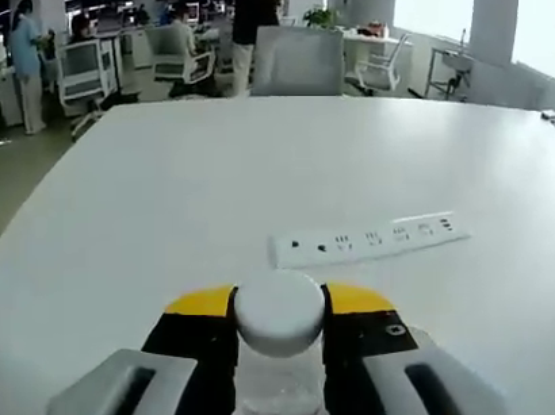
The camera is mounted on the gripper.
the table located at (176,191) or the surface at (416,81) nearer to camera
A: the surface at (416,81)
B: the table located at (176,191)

B

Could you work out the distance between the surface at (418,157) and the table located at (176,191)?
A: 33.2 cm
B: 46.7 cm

B

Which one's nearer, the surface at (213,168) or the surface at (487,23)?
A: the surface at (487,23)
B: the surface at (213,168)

B

